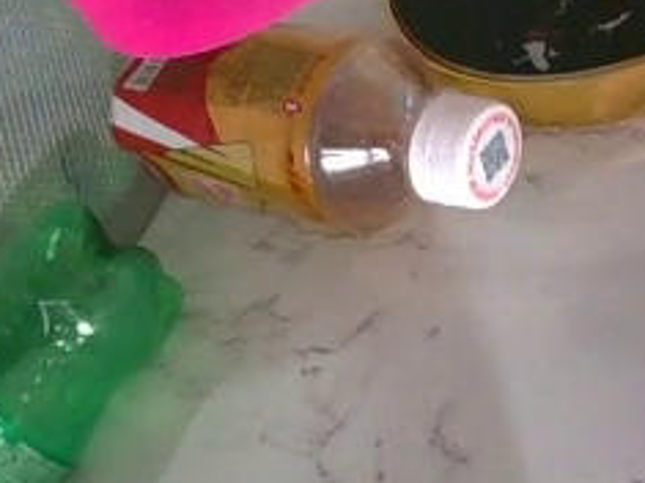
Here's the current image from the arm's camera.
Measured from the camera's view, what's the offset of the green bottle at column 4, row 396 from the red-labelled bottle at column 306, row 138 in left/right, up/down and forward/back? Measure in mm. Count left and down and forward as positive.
89, 75, 23
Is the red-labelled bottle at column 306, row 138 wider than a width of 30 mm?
Yes.
